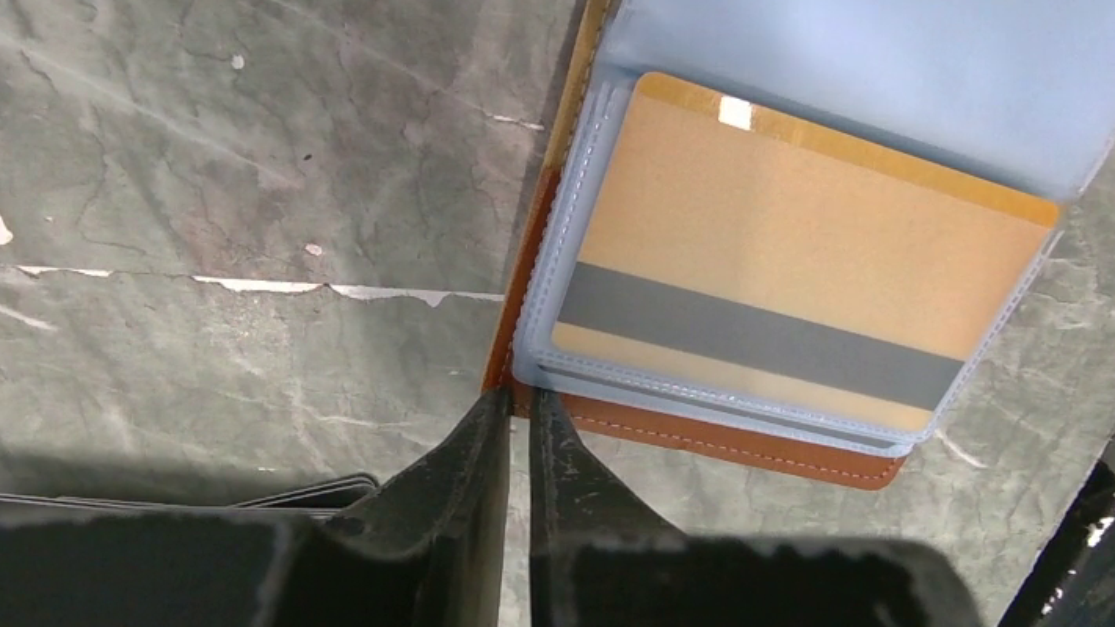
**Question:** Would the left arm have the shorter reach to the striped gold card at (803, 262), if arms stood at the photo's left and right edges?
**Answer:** no

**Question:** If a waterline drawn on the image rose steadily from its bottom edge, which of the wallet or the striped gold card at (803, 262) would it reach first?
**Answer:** the striped gold card

